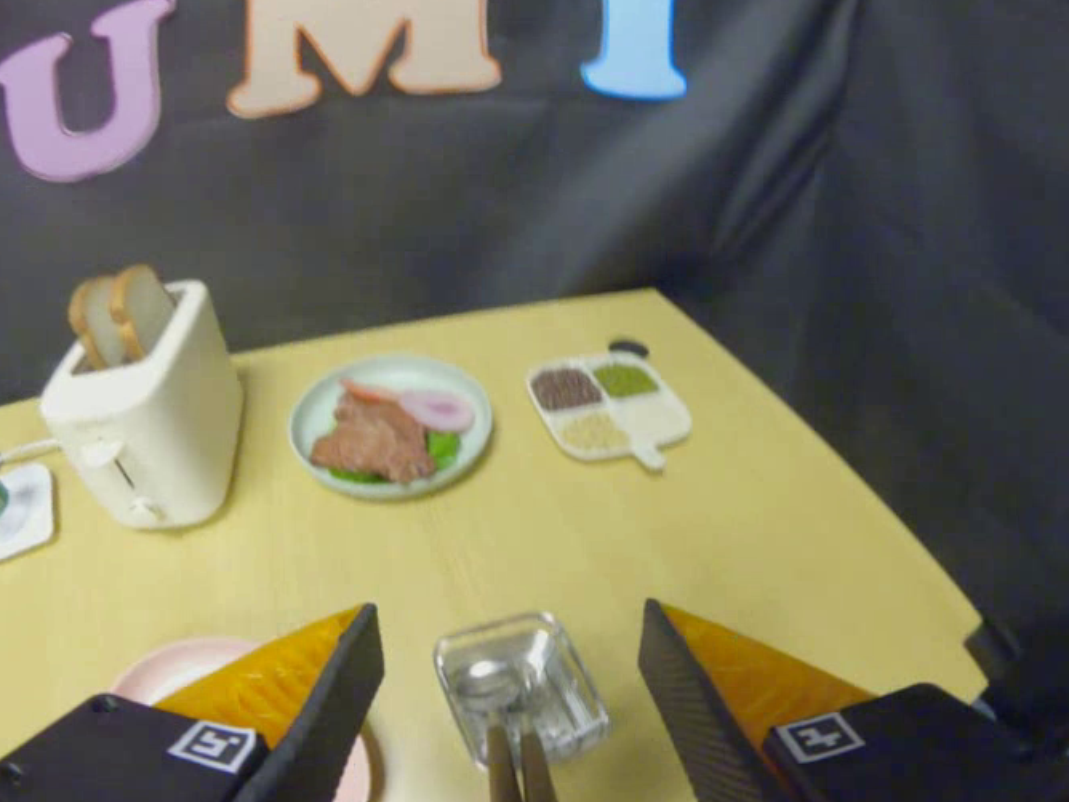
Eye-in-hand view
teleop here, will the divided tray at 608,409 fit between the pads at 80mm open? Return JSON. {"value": false}
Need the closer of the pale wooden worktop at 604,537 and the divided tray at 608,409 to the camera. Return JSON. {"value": "pale wooden worktop"}
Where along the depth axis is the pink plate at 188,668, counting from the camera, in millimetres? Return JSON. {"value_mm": 278}
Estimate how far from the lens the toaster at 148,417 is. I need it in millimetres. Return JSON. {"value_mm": 317}
